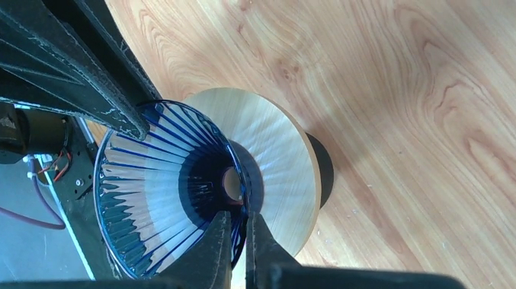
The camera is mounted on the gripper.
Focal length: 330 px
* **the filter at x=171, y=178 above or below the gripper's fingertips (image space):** above
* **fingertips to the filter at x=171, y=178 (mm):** 68
